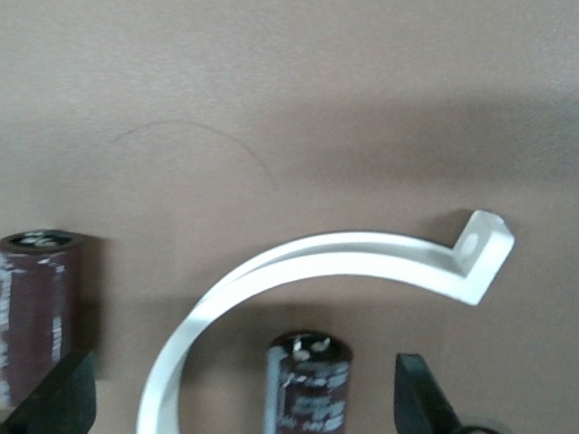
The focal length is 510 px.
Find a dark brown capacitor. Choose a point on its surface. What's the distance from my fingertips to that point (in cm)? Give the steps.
Where the fingertips would meet: pixel (244, 381), depth ≈ 16.4 cm
Dark brown capacitor: pixel (308, 363), depth ≈ 17.3 cm
Forward = object depth - fingertip depth = 17.3 - 16.4 = 0.9 cm
Right of the fingertips ≈ 2.1 cm
Down from the fingertips ≈ -0.3 cm
Distance = sqrt(forward^2 + right^2 + down^2) = sqrt(0.9^2 + 2.1^2 + (-0.3)^2) = 2.3 cm
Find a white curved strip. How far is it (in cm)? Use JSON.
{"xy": [461, 271], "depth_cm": 16.5}
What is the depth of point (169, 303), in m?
0.203
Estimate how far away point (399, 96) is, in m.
0.180
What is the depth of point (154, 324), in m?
0.205
